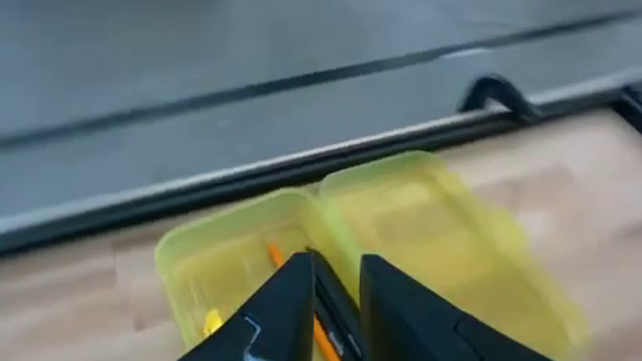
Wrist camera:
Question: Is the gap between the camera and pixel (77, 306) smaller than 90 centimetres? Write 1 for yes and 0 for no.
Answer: 1

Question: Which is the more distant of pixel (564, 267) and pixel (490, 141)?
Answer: Pixel (490, 141)

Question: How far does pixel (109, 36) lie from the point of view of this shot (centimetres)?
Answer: 200.5 centimetres

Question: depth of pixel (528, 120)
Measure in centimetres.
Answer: 50.4 centimetres

